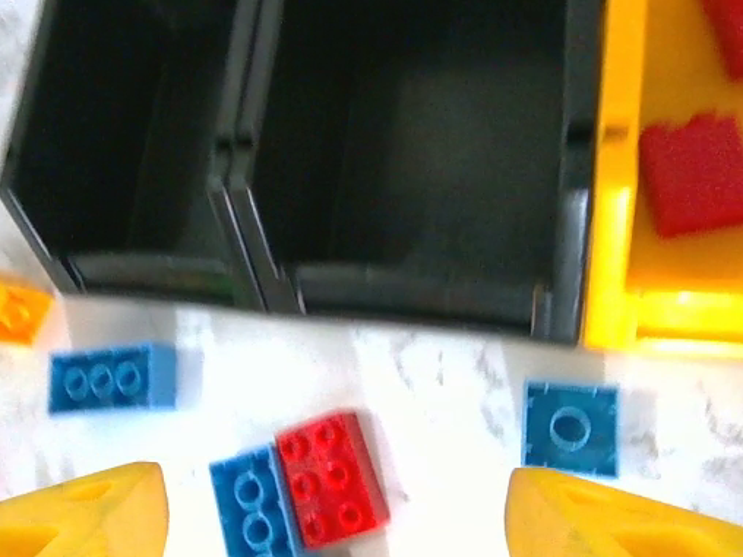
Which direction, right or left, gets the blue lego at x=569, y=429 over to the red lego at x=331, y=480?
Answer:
left
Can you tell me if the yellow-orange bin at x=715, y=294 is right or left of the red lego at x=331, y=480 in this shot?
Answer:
right
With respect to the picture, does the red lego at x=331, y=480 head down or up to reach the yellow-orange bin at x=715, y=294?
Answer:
up
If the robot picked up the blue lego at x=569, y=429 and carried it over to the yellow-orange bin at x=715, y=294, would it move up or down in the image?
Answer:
up
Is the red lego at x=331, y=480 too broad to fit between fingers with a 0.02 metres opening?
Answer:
yes
